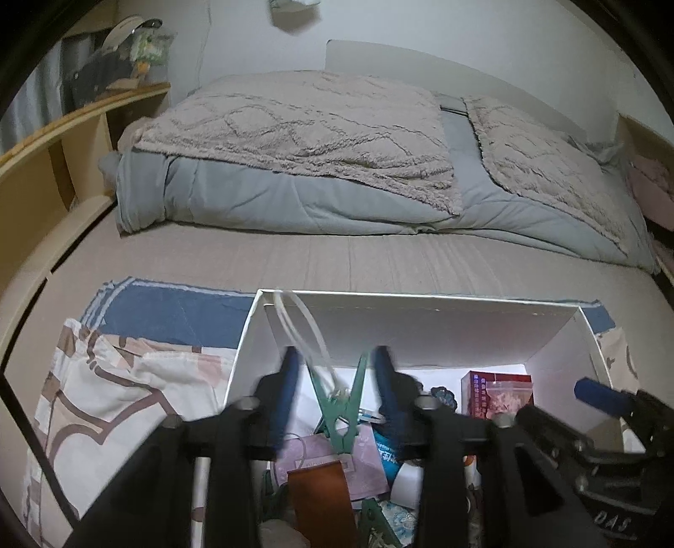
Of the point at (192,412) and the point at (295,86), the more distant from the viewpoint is the point at (295,86).
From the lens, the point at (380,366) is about 10.2 centimetres away.
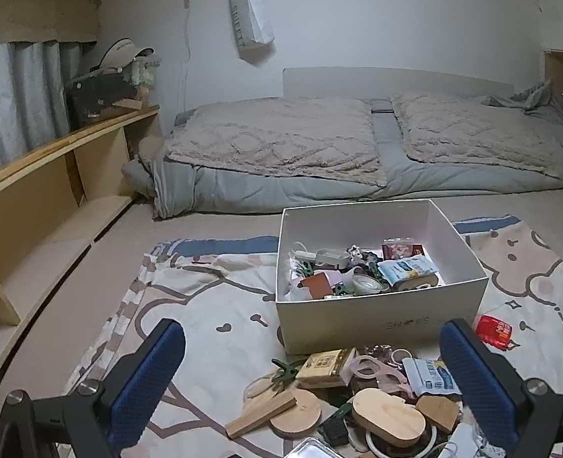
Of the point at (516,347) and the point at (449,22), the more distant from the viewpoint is the point at (449,22).
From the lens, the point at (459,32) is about 101.9 centimetres away.
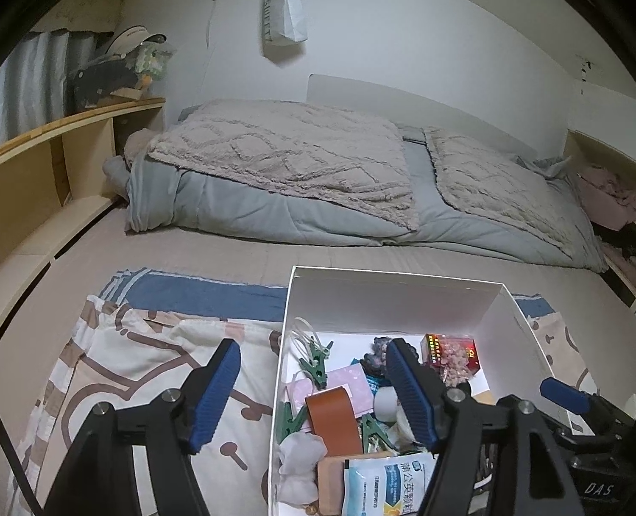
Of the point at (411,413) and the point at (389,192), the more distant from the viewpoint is the point at (389,192).
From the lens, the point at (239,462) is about 20.0 centimetres away.
